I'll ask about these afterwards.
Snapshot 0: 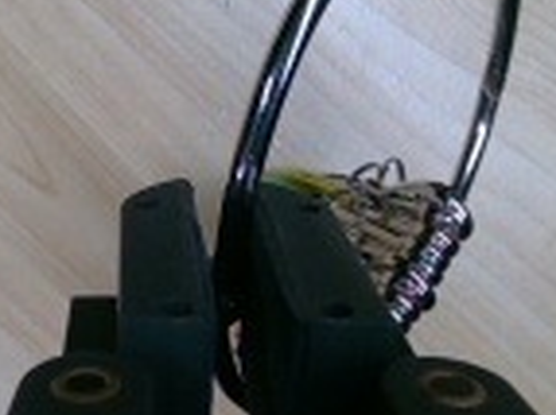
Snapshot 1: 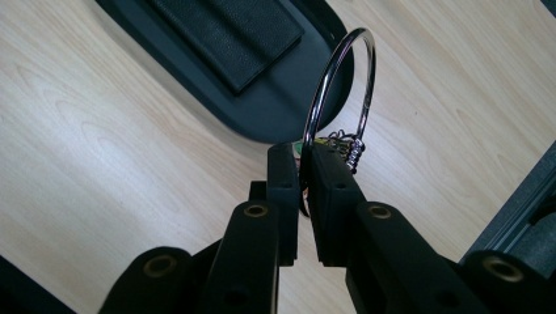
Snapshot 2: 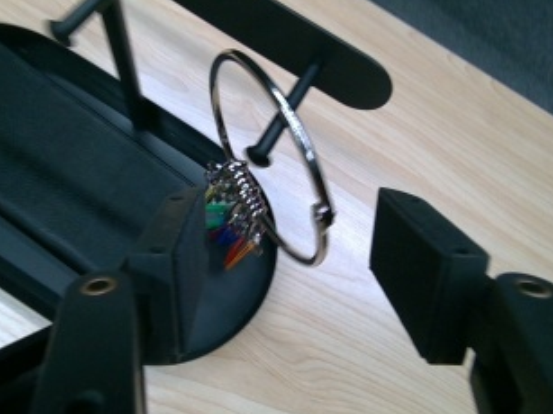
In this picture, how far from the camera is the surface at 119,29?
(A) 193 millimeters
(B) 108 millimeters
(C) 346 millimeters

(A) 193 millimeters

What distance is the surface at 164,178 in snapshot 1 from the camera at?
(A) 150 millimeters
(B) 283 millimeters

(B) 283 millimeters

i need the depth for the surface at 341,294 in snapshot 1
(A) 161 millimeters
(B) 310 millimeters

(B) 310 millimeters

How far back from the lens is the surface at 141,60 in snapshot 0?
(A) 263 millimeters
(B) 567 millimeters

(A) 263 millimeters

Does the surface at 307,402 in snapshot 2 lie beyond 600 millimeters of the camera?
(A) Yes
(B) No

(B) No

